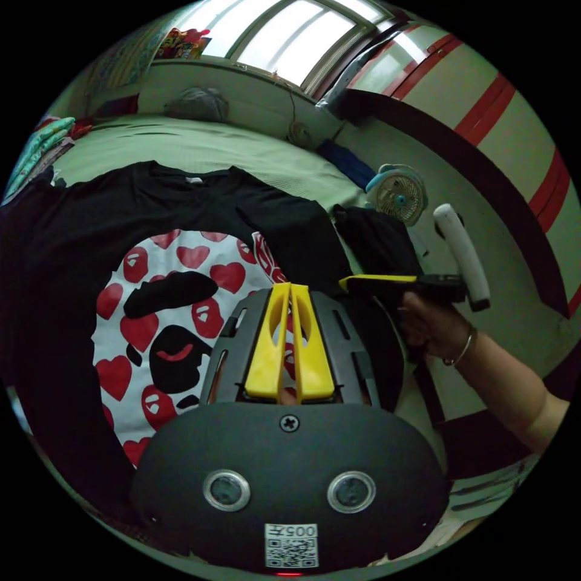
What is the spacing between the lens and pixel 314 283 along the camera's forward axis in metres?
0.31

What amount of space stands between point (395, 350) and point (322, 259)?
0.26 meters

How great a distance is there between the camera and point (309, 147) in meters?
1.40

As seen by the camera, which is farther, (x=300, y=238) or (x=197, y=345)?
(x=300, y=238)

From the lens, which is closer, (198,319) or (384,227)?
(198,319)

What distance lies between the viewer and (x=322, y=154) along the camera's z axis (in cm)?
149.0

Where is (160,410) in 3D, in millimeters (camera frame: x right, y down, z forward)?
(-136, 118, 117)

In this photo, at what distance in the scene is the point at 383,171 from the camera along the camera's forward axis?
673 mm

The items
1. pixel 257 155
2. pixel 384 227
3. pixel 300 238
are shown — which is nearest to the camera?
pixel 300 238

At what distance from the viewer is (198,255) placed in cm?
21.9

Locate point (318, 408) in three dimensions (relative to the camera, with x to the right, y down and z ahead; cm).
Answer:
(0.9, 4.0, 5.2)

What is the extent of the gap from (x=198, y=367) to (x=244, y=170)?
47.6 centimetres

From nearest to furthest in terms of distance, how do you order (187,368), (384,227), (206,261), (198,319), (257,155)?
(187,368) → (198,319) → (206,261) → (384,227) → (257,155)

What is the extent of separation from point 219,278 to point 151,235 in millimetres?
134

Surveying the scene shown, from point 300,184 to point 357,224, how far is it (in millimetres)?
295

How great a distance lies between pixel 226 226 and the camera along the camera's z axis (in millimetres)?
269

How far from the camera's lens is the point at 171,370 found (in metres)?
0.14

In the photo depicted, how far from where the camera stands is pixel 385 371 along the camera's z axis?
29.3 cm

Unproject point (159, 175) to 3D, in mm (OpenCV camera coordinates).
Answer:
(-286, -255, 242)

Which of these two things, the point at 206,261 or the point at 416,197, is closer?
the point at 206,261

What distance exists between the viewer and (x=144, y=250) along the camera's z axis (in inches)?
7.09

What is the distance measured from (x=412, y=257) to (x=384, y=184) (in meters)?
0.54

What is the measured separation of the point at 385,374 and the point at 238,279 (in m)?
0.32
